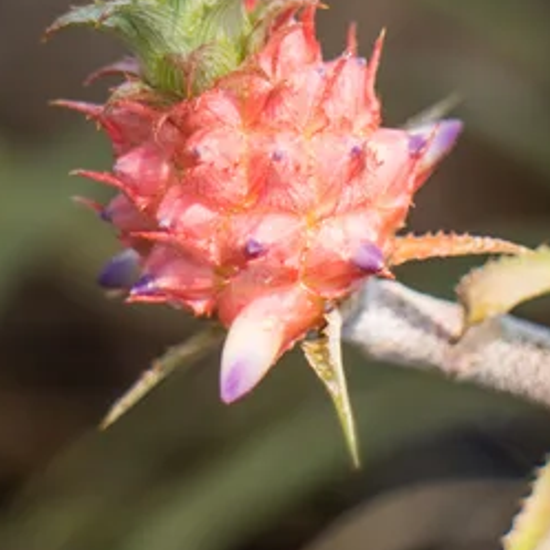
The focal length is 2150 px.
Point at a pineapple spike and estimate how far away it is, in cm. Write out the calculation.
Position in the image: (334, 376)
Edges: (328, 312), (356, 467)
Size in the image = √((356 − 328)² + (467 − 312)²) = 158 px
Real size ≈ 2.1 cm
Depth = focal length × real size / size in the image = 2150 × 2.1 / 158 = 28.6 cm
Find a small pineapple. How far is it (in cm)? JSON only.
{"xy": [248, 151], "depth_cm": 28.3}
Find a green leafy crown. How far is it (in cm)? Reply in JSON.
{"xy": [182, 5], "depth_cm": 28.0}
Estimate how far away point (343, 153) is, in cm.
28.5
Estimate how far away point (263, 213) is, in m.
0.283
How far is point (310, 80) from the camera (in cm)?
28.8
